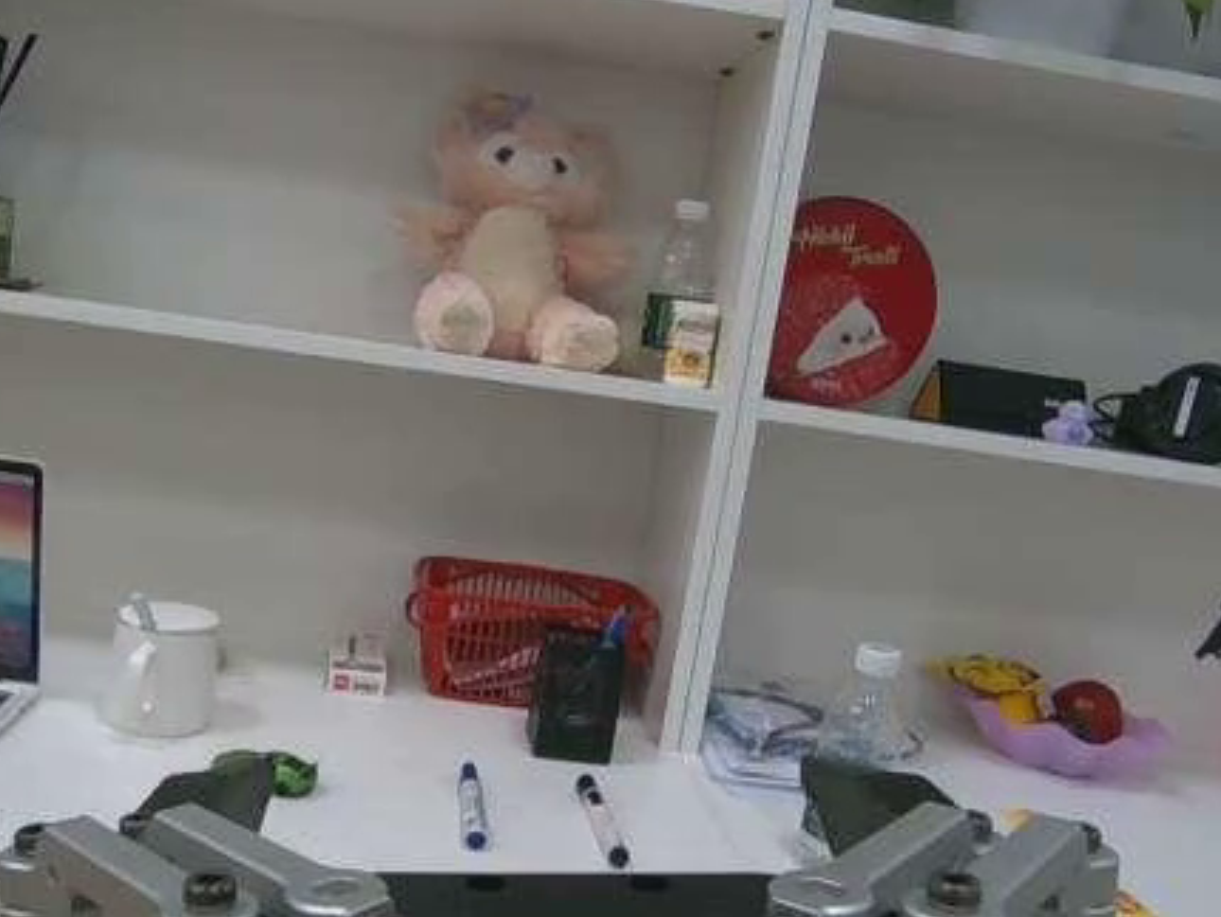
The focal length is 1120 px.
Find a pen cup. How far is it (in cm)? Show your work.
Position in the image: (572, 719)
Opposite edges: (567, 760), (585, 634)
Apparent span = √((585 - 567)² + (760 - 634)²) = 127 px
Physical span ≈ 11.7 cm
Depth = focal length × physical span / apparent span = 1120 × 11.7 / 127 = 103.2 cm
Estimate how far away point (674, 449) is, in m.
1.181
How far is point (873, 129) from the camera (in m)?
1.210
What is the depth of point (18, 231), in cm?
119.4
